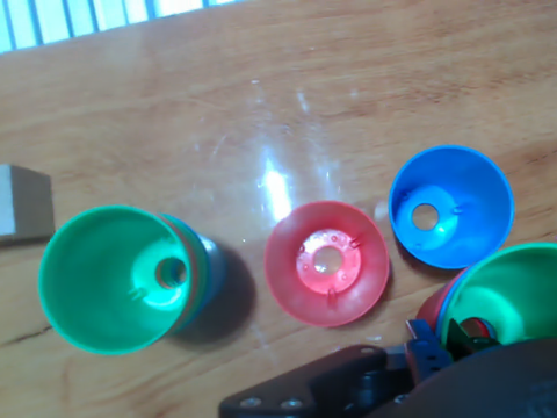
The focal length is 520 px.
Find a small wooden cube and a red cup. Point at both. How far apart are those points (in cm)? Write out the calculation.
Small wooden cube: pixel (8, 191), depth ≈ 35.9 cm
Red cup: pixel (323, 297), depth ≈ 39.5 cm
Offset across the image ≈ 22.7 cm
Depth offset = 39.5 − 35.9 = 3.6 cm
Straight-line distance = √(offset across the image² + depth offset²) = √(22.7² + 3.6²) = 23.0 cm
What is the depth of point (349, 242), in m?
0.408
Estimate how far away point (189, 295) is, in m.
0.278
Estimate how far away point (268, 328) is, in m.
0.405
